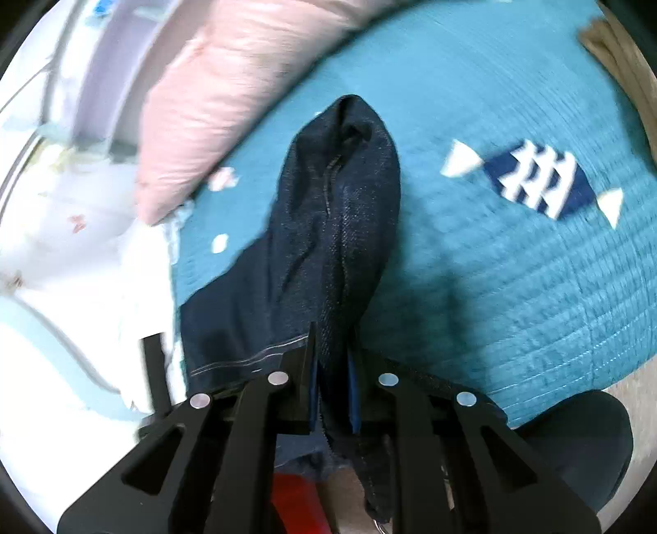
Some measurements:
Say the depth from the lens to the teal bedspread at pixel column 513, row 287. 16.0cm
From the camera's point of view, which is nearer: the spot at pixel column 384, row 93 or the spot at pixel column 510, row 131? the spot at pixel column 510, row 131
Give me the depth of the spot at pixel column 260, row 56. 30.4cm
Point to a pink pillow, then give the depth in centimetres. column 229, row 98, 36.9cm
